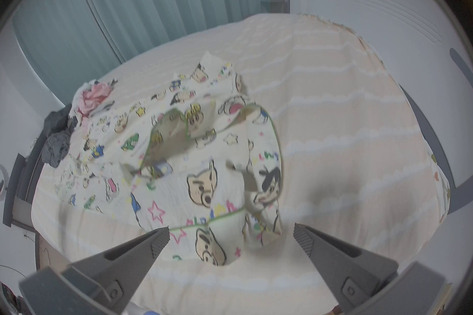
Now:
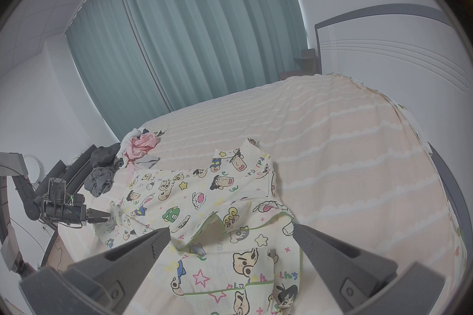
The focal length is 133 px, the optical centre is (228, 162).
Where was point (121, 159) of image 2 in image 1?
[74, 117]
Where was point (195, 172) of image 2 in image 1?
[152, 97]
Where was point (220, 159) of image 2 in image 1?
[179, 81]
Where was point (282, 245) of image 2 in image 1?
[255, 132]
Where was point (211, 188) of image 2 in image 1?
[171, 104]
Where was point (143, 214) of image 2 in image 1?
[101, 154]
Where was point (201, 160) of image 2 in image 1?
[159, 88]
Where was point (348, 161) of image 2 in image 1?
[313, 65]
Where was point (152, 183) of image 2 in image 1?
[108, 123]
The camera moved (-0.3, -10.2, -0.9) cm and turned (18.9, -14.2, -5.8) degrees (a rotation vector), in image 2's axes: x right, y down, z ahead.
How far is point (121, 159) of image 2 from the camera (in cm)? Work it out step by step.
Match in image 1: (74, 117)
Lens distortion: too large to triangulate
Depth ≈ 63.9 cm
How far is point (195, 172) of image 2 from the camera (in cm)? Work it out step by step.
Match in image 1: (152, 97)
Lens distortion: too large to triangulate
Depth ≈ 39.2 cm
